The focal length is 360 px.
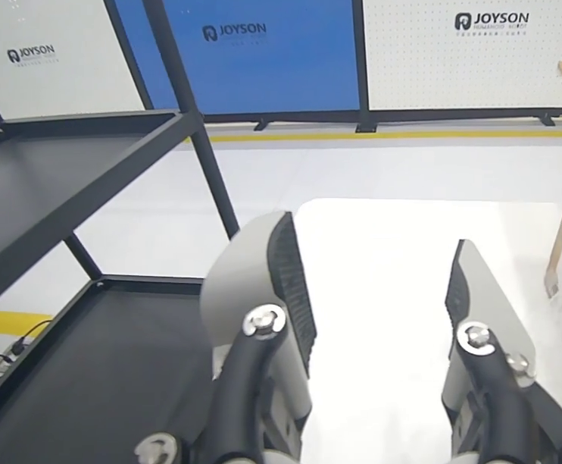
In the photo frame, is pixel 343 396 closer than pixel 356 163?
Yes

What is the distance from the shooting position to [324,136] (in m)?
2.570

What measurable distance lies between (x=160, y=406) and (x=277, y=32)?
235.4 centimetres

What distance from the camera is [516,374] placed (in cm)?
7.1

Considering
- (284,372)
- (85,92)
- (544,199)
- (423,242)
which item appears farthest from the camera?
(85,92)

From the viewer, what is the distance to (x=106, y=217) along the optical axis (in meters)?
2.066

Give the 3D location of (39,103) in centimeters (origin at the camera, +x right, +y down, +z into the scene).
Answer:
(-180.9, -96.6, 314.9)

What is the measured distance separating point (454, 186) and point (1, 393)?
1.845m

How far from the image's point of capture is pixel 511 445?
55 mm

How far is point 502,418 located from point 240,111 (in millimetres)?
2893

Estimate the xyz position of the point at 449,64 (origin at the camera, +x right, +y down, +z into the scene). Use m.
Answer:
(1.048, -1.078, 2.157)

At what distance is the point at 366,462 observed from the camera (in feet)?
0.764

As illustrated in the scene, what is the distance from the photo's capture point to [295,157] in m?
2.379

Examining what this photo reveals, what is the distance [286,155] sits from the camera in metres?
2.415

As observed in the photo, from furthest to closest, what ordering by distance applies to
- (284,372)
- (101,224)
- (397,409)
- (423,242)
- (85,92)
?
(85,92), (101,224), (423,242), (397,409), (284,372)

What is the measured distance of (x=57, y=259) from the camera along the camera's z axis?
5.954ft

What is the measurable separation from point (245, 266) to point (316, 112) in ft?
8.771

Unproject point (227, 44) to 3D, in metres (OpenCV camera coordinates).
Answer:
(-0.342, -1.220, 2.515)

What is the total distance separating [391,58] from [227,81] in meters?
1.136

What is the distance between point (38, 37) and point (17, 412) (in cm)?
300.3

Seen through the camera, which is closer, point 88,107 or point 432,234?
point 432,234

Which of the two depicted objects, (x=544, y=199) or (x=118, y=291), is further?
(x=544, y=199)

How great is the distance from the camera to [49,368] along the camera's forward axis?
711mm
